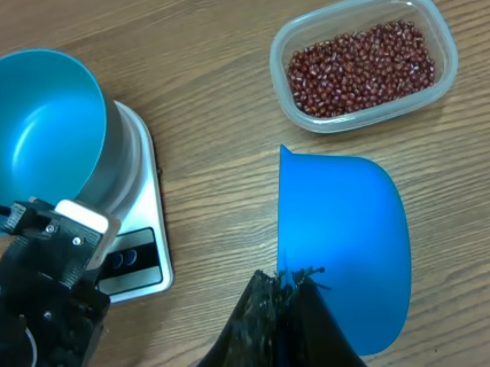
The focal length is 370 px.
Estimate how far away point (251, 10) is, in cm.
44.2
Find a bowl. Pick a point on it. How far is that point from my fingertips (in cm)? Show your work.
Where the fingertips would meet: pixel (290, 294), depth ≈ 9.5 cm
Bowl: pixel (349, 16), depth ≈ 35.6 cm
Forward = object depth − fingertip depth = 35.6 − 9.5 = 26.1 cm
Right of the fingertips ≈ 5.6 cm
Down from the fingertips ≈ -17.1 cm
Straight-line distance = √(forward² + right² + down²) = √(26.1² + 5.6² + (-17.1)²) = 31.7 cm
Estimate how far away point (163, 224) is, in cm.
37.5
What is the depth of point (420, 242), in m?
0.35
